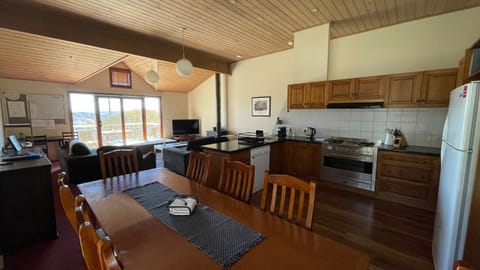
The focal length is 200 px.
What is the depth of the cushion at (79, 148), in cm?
374.4
